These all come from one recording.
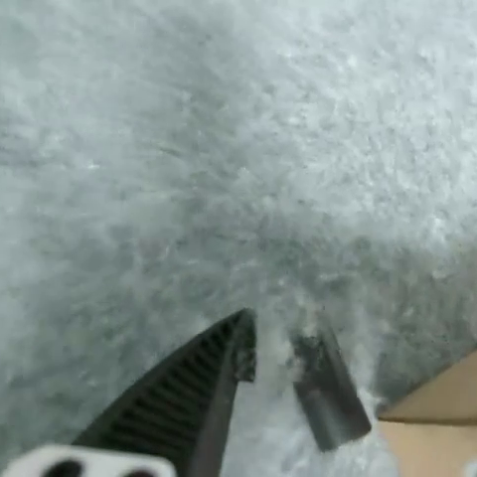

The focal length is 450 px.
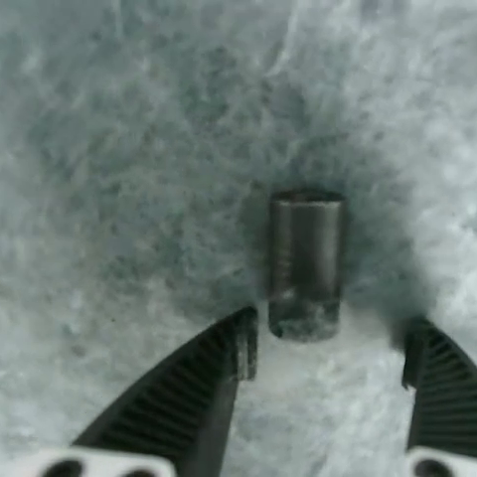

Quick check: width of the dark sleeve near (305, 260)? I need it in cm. The real width of the dark sleeve near (305, 260) is roughly 1.8 cm.
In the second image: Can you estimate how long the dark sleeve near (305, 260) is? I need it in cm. End to end, the dark sleeve near (305, 260) spans about 3.7 cm.
